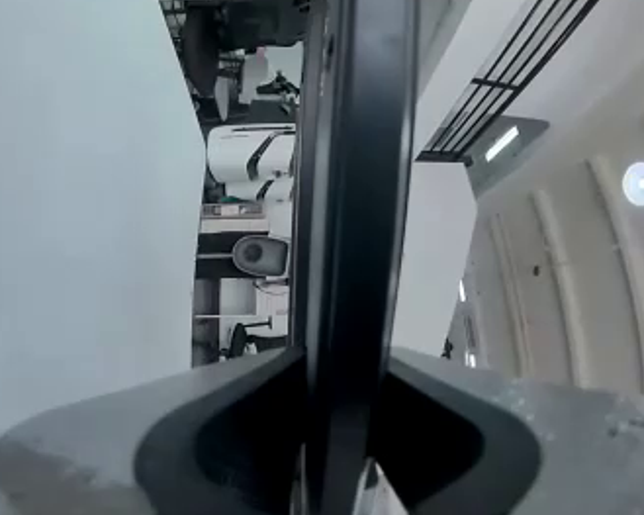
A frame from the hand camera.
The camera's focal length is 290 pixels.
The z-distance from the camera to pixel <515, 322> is 18.3ft.
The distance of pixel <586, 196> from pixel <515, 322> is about 9.3ft.
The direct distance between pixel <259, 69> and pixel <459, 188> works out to 10.0ft.
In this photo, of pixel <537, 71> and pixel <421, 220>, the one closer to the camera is pixel <537, 71>.
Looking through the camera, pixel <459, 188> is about 12.4ft away.
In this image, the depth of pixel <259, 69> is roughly 6.7ft.
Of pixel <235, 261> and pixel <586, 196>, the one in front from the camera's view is pixel <235, 261>.
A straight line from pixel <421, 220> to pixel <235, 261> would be 8.0ft long.
